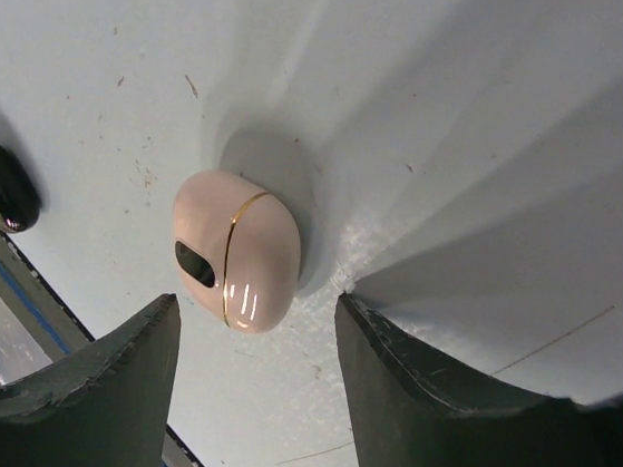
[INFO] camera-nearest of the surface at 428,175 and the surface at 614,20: The surface at 614,20.
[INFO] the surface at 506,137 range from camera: 10.1 cm.
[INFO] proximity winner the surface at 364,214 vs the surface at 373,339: The surface at 373,339.
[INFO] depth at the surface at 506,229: 11.0 cm.
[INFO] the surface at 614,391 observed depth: 11.4 cm.
